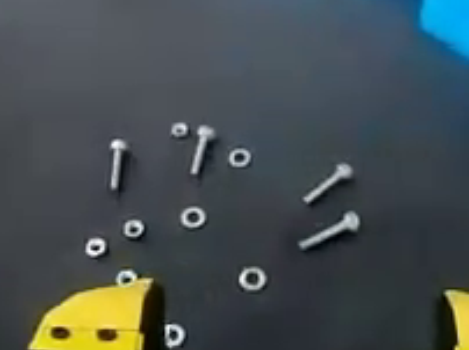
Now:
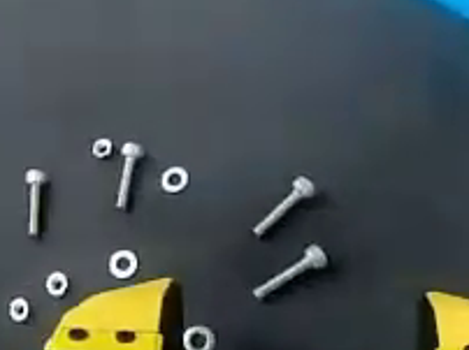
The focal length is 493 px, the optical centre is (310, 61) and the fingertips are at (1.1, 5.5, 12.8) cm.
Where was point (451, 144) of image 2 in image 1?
[457, 156]
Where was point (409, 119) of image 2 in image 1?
[424, 138]
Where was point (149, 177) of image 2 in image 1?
[219, 154]
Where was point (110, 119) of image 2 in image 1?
[177, 108]
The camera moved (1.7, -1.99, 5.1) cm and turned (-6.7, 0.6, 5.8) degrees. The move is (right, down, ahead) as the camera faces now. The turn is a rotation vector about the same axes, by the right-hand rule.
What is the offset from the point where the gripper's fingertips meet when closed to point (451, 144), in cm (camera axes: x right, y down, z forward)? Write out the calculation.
Match in image 1: (457, 156)
Lens distortion: small
Without the rotation = (457, 156) rotated by (6.7, -0.6, -5.8) degrees = (455, 82)
Shift in y = 82 − 144 = -62 px
Pixels from centre = 82 − 61 = 21 px
Depth = (focal length × move down − pixels from centre × move ahead) ÷ shift = (493 × (-1.99) − 21 × 5.1) ÷ (-62) = (-981.07 − 107.1) ÷ (-62) = -1088.17 ÷ (-62) = 17.6 cm
Right of the camera ≈ 5.2 cm
Down from the camera ≈ 3.1 cm
From the fingertips = (right, down, depth) − fingertips = (5.2, 3.1, 17.6) − (1.1, 5.5, 12.8) = (4.1, -2.4, 4.8) cm
Is that point where the fingertips would close? no
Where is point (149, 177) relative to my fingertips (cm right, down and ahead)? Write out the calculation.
Match in image 1: (219, 154)
Lens distortion: too large to triangulate
Depth ≈ 16.8 cm
Right of the camera ≈ -5.8 cm
Down from the camera ≈ 4.2 cm
From the fingertips = (right, down, depth) − fingertips = (-5.8, 4.2, 16.8) − (1.1, 5.5, 12.8) = (-6.9, -1.3, 4.0) cm
Is that point where the fingertips would close? no
